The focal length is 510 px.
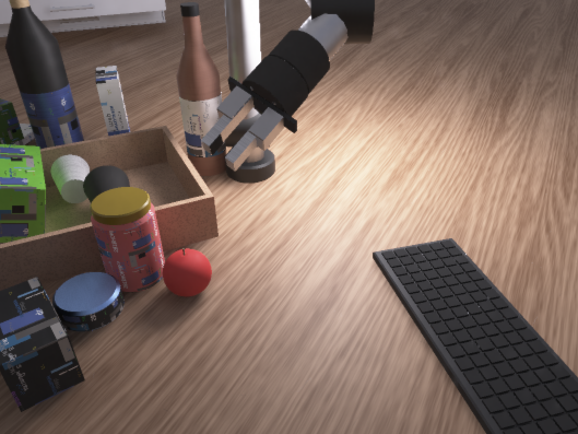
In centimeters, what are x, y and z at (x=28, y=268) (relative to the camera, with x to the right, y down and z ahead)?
(-36.1, 7.1, 70.7)

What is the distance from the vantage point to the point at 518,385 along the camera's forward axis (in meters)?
0.549

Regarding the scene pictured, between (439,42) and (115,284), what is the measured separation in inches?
57.64

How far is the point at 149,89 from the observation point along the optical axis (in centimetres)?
140.4

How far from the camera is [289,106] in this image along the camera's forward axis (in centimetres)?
61.8

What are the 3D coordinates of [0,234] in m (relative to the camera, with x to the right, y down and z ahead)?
(-0.437, 0.027, 0.773)

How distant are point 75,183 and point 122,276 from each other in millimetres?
265

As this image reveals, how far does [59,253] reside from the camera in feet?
2.347

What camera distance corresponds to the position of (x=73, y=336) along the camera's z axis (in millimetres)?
643

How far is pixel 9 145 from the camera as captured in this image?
0.867m

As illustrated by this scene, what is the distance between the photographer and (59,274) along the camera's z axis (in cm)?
73.2

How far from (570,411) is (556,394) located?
0.82 inches

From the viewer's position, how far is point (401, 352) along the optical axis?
24.08 inches

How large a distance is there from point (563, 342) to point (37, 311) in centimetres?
62.2

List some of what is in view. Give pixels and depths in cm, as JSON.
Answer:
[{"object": "jar", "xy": [128, 237], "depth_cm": 65.5}, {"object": "can", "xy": [89, 301], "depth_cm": 64.5}]
